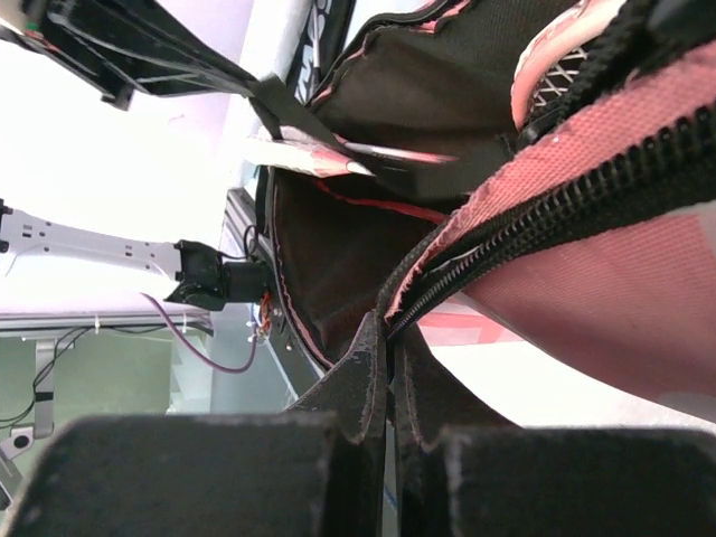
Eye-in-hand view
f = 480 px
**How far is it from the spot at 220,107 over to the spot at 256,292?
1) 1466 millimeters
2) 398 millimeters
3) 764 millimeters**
2)

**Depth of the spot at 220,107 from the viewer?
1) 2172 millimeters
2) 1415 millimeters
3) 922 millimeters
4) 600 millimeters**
3)

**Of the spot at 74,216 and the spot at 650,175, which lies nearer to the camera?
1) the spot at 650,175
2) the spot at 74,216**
1)

